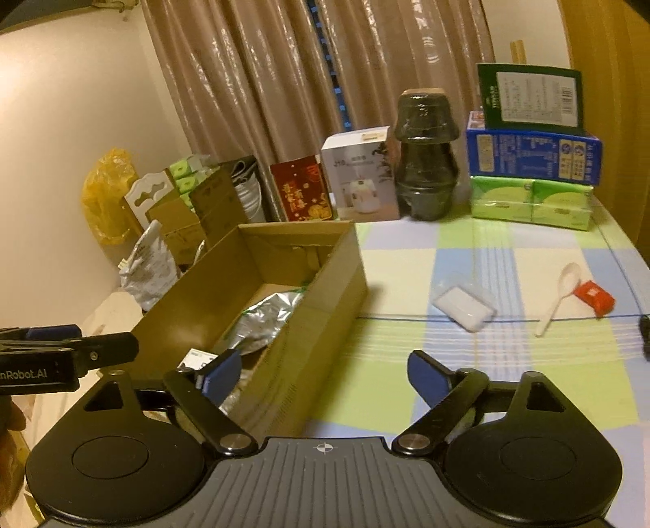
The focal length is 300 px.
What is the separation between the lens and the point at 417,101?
451 mm

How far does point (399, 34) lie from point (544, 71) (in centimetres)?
109.5

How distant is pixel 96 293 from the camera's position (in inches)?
50.31

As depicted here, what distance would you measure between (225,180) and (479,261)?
1223 mm

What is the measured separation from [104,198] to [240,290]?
3.812 ft

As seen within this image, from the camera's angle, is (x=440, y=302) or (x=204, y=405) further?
(x=440, y=302)

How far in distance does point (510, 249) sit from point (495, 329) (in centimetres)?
18.8

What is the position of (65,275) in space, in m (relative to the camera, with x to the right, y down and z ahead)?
(-1.291, -0.028, 1.098)

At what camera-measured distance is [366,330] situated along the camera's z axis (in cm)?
41.8

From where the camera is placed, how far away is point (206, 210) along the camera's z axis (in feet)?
3.832

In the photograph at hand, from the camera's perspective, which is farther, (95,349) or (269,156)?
(269,156)

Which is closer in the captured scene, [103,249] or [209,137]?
[103,249]

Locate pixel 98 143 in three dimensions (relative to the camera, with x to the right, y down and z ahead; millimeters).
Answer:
(-1225, -747, 1178)

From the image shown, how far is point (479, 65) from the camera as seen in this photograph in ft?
1.205

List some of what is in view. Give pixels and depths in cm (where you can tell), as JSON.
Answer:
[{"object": "small red packet", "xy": [595, 299]}, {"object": "white plastic spoon", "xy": [569, 278], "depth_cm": 35.7}, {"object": "white packet", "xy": [463, 307], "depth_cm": 39.9}]

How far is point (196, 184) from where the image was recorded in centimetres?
132.7

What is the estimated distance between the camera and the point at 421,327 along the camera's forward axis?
395 mm

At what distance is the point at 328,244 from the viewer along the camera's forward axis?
0.436 metres
